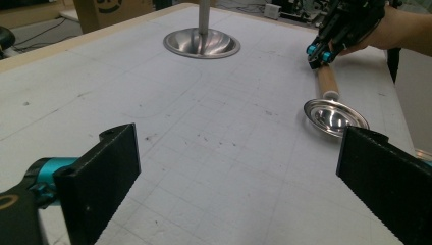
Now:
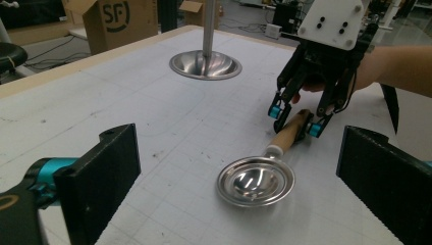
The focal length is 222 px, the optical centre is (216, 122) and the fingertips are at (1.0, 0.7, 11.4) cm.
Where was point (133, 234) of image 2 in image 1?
[125, 222]
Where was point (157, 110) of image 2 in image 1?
[150, 91]
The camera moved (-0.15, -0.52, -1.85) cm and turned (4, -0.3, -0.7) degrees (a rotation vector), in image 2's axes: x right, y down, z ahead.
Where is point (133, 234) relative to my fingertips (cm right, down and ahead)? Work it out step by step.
Match in image 1: (125, 222)
Lens distortion: small, but the point shifts too little to triangulate reliably
Depth ≈ 17.4 cm
Right of the camera = (x − centre x) × depth ÷ focal length = (133 − 216) × 17.4 ÷ 222 = -6.5 cm
Down from the camera = (y − centre y) × depth ÷ focal length = (234 − 122) × 17.4 ÷ 222 = 8.8 cm
From the fingertips = (right, down, depth) − fingertips = (-6.5, 8.8, 17.4) − (1.0, 0.7, 11.4) = (-7.5, 8.1, 6.0) cm
Is that point where the fingertips would close? no
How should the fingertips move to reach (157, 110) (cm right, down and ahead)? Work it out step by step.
Match in image 1: (150, 91)
Lens distortion: small
Without the rotation = (150, 91) rotated by (-4, 0.3, 0.7) degrees = (152, 106)
Disparity in x = 152 − 157 = -5 px, too small to triangulate
Depth ≈ 31.3 cm
Right of the camera = (x − centre x) × depth ÷ focal length = (157 − 216) × 31.3 ÷ 222 = -8.3 cm
Down from the camera = (y − centre y) × depth ÷ focal length = (110 − 122) × 31.3 ÷ 222 = -1.7 cm
From the fingertips = (right, down, depth) − fingertips = (-8.3, -1.7, 31.3) − (1.0, 0.7, 11.4) = (-9.3, -2.4, 19.9) cm
Is that point where the fingertips would close? no
